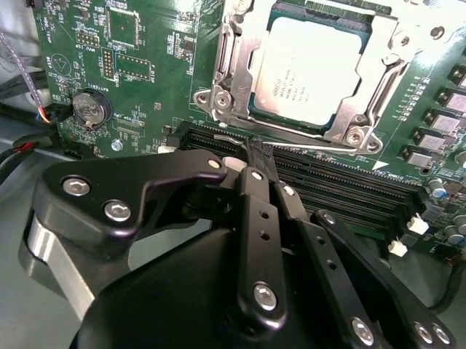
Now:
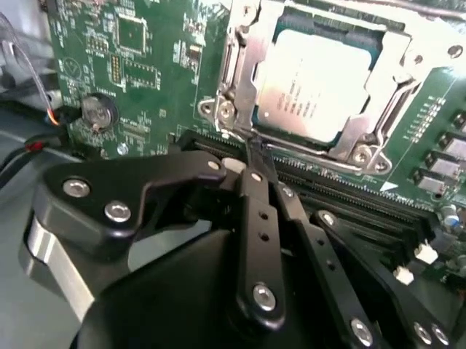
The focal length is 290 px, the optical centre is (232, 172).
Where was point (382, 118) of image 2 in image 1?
[373, 99]
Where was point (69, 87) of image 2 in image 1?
[58, 84]
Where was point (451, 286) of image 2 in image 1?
[440, 255]
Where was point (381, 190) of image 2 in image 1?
[373, 168]
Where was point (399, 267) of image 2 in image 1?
[393, 242]
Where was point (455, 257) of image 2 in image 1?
[442, 228]
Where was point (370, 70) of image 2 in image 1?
[361, 54]
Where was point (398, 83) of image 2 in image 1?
[387, 65]
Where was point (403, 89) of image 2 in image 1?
[392, 70]
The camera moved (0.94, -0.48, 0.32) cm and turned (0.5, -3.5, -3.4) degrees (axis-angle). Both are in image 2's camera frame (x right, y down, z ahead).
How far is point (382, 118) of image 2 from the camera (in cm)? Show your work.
Same point in image 1: (373, 99)
Lens distortion: small
Corrected for the turn = (373, 99) rotated by (-0.5, 3.5, 3.4) degrees = (399, 109)
Shift in x = 399 - 382 = 17 px
Pixels from centre = 399 - 232 = 167 px
Depth = (focal length × move right - pixels from centre × move ahead) / shift = (290 × 0.94 - 167 × 0.32) / 17 = (272.6 - 53.44) / 17 = 219.16 / 17 = 12.9 cm
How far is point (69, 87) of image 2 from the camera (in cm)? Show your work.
Same point in image 1: (58, 84)
Lens distortion: small
Corrected for the turn = (58, 84) rotated by (-0.5, 3.5, 3.4) degrees = (87, 80)
Shift in x = 87 - 69 = 18 px
Pixels from centre = 87 - 232 = -145 px
Depth = (focal length × move right - pixels from centre × move ahead) / shift = (290 × 0.94 - (-145) × 0.32) / 18 = (272.6 - (-46.4)) / 18 = 319 / 18 = 17.7 cm
